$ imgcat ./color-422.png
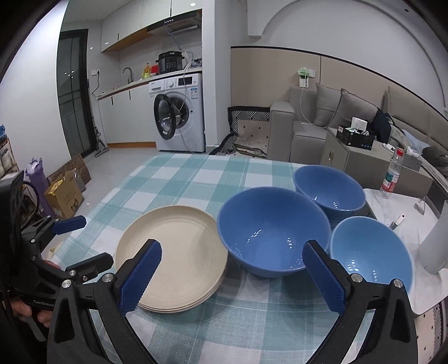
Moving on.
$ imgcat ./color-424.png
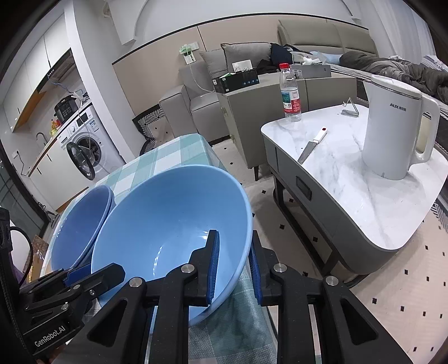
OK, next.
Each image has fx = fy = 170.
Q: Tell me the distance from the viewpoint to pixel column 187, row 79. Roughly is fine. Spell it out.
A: one hundred forty-five centimetres
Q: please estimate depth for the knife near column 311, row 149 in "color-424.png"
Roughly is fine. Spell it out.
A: forty-three centimetres
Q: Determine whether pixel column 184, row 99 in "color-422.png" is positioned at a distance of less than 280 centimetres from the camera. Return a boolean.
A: true
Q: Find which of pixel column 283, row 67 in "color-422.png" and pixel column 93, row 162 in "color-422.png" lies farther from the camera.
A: pixel column 93, row 162 in "color-422.png"
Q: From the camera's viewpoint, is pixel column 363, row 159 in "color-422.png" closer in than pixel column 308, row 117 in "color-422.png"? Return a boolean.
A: true
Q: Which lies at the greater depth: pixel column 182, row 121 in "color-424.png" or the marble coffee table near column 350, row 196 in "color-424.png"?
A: pixel column 182, row 121 in "color-424.png"
